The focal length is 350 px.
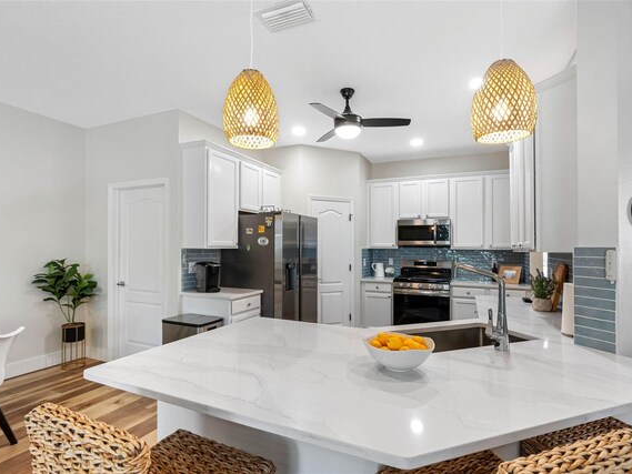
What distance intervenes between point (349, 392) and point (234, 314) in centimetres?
243

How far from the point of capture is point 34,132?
12.1ft

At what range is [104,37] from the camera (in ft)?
7.75

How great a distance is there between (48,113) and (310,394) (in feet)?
14.0

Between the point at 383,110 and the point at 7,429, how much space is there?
13.1 feet

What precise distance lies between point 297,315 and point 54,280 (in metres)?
2.61

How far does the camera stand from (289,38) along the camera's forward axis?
2.35 meters

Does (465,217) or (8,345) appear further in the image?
(465,217)

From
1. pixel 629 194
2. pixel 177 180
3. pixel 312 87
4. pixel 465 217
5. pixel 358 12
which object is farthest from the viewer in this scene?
pixel 465 217

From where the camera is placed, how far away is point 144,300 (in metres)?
3.84

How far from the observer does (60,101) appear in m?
3.43

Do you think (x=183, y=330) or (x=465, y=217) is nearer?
(x=183, y=330)

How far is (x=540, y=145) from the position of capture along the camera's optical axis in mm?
2113

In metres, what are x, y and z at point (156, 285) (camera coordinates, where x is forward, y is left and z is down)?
(3.78, 1.74, 0.53)

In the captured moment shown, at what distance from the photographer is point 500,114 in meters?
1.38

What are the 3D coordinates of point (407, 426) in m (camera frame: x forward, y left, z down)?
(0.91, -0.24, 0.50)

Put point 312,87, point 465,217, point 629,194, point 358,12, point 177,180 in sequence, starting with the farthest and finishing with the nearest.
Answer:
point 465,217 > point 177,180 > point 312,87 > point 358,12 > point 629,194

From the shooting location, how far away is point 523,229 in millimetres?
2391

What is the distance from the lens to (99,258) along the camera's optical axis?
4.08 m

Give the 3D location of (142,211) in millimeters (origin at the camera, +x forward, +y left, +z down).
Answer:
(3900, 1940, -286)

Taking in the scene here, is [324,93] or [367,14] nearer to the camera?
[367,14]

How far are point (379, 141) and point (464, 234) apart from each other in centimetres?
178

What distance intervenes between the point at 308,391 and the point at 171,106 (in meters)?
3.36
